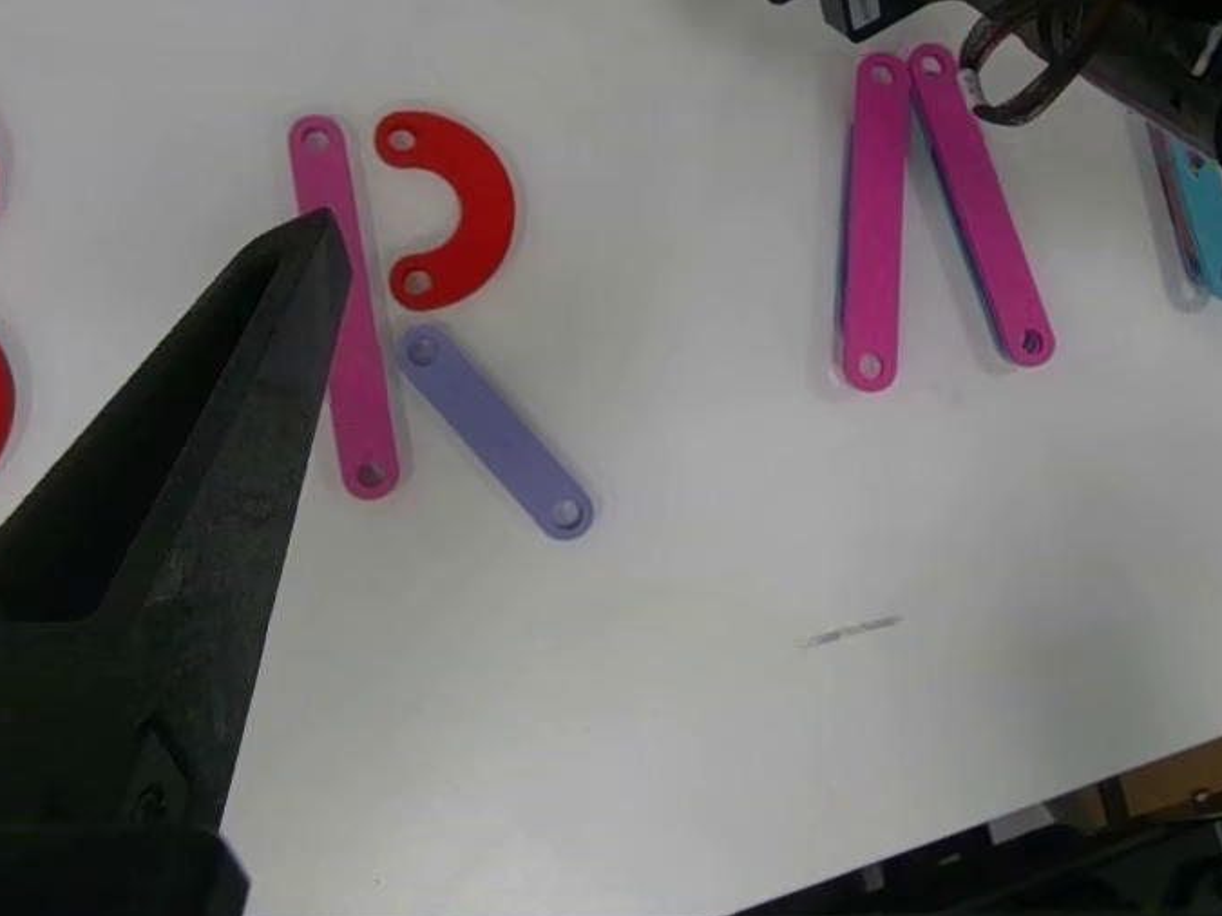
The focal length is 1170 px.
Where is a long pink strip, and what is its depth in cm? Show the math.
Location: (884, 87)
Edge pixels: (865, 390), (882, 54)
Span in the image = √((882 - 865)² + (390 - 54)²) = 336 px
Physical span ≈ 13.2 cm
Distance from the camera = focal length · physical span / span in the image = 1170 · 13.2 / 336 = 46.0 cm
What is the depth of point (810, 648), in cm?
39.9
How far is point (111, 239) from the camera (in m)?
0.37
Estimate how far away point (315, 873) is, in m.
0.34
